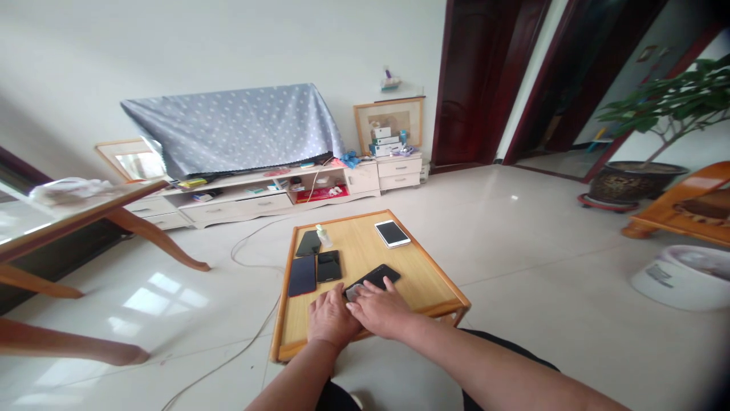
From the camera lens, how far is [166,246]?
3.582 ft

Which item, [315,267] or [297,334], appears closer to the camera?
[297,334]

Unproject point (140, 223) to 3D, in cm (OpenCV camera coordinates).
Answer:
(-127.8, 9.3, 103.1)

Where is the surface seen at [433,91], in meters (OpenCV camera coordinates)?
(0.645, -1.532, 1.760)

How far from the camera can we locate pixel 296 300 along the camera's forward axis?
46.9 centimetres

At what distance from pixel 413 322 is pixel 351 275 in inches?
9.41

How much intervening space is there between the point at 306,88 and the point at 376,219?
147.8cm

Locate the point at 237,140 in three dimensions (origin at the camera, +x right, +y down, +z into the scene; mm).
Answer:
(-1098, -789, 1549)

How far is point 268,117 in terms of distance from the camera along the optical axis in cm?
144.2

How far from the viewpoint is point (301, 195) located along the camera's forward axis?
2082 mm

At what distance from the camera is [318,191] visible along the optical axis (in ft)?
6.93

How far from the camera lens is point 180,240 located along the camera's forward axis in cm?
202.0

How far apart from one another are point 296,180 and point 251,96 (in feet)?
3.19

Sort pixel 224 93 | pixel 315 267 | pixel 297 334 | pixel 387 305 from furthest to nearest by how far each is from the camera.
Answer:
pixel 224 93 → pixel 315 267 → pixel 297 334 → pixel 387 305

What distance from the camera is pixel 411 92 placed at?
172.3 centimetres

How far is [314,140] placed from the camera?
1.61m

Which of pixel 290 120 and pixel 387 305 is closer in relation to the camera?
pixel 387 305

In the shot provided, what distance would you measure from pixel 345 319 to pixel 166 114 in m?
2.15

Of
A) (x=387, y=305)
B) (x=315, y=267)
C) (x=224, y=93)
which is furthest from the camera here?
(x=224, y=93)

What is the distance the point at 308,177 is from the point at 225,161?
0.74m

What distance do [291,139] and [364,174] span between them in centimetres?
74.9

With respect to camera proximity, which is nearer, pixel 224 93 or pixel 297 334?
pixel 297 334

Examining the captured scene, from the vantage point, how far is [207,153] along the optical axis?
158.3 cm
